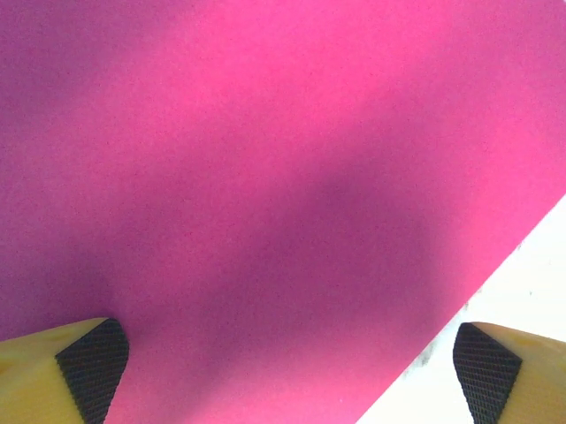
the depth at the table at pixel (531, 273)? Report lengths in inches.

around 4.4 in

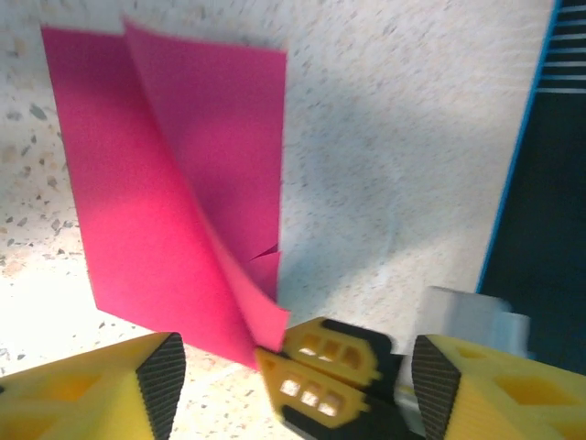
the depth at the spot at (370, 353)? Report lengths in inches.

around 6.7 in

